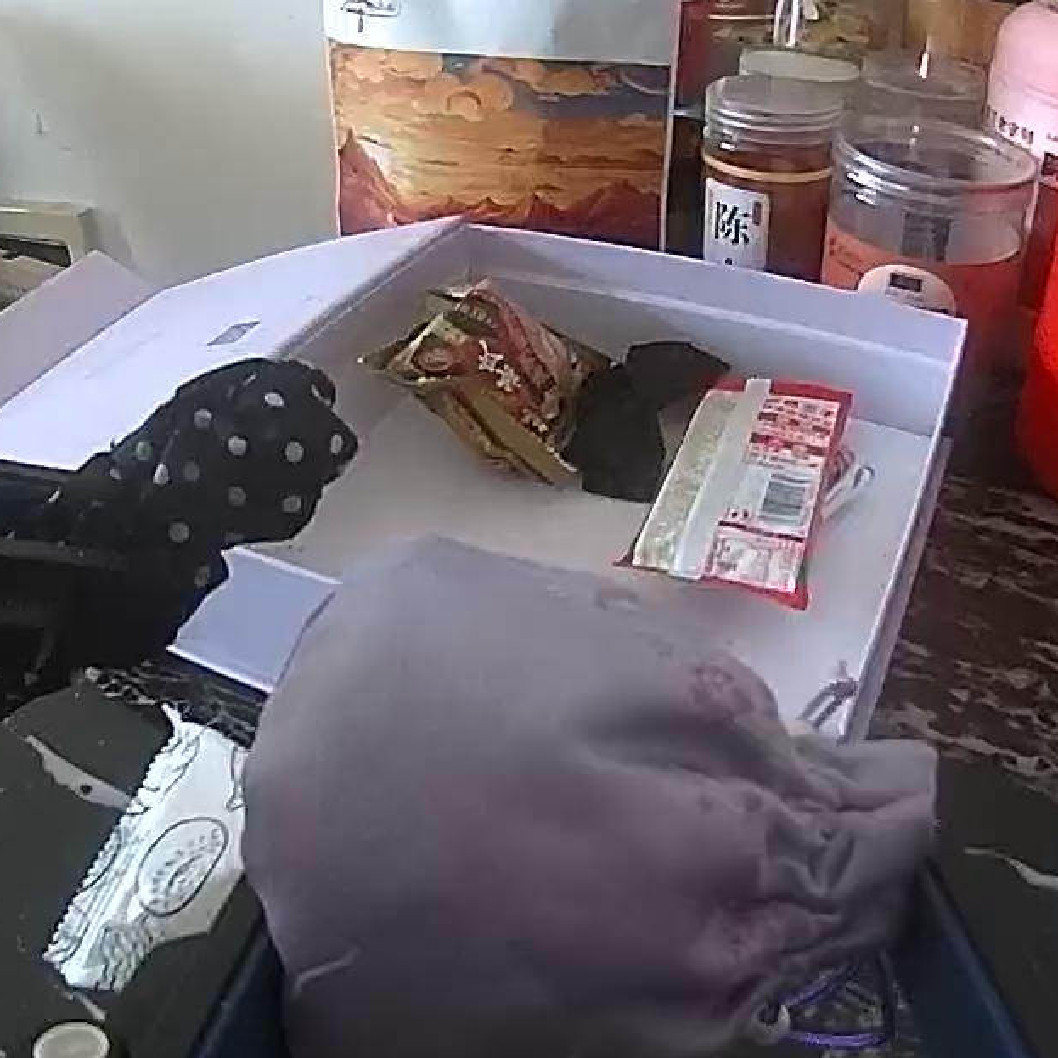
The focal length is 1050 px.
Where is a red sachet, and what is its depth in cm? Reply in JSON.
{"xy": [753, 483], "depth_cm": 35.0}
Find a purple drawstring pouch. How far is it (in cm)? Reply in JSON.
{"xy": [564, 831], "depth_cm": 8.6}
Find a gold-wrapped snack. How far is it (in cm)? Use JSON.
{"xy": [489, 374], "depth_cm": 36.3}
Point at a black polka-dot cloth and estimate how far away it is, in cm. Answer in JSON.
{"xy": [226, 450], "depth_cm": 14.6}
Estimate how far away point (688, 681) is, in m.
0.096
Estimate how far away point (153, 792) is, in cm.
23.8
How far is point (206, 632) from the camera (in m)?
0.311
